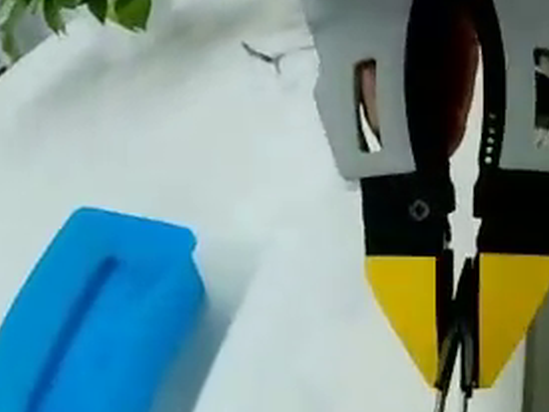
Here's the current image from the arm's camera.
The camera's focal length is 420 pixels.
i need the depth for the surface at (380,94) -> Looks like 10.5 centimeters.
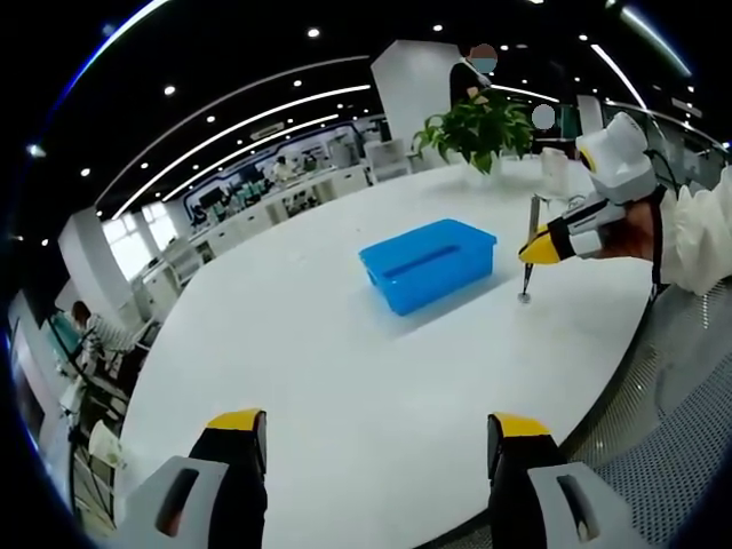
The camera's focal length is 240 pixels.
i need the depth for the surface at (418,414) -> Looks like 18.9 centimeters.
